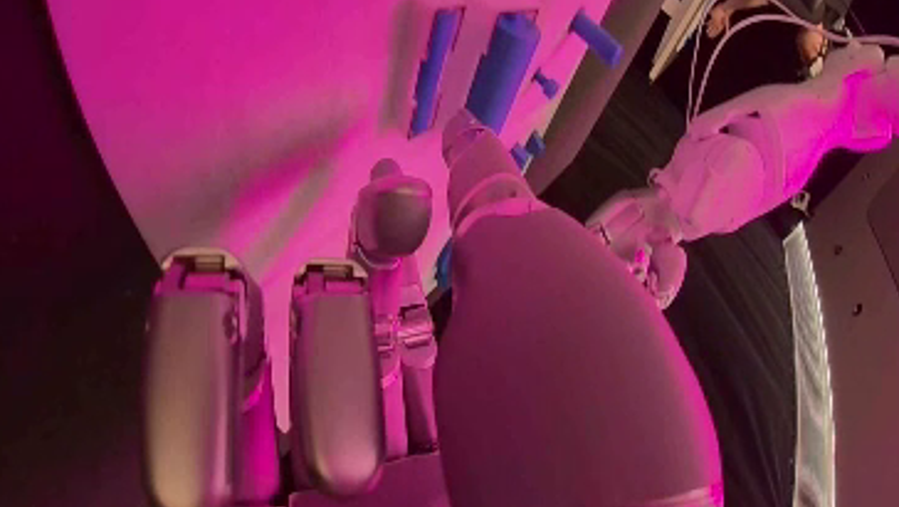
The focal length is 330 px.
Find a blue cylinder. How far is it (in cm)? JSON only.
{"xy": [514, 40], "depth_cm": 13.9}
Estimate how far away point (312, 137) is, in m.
0.120
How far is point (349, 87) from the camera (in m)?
0.120
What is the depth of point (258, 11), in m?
0.073
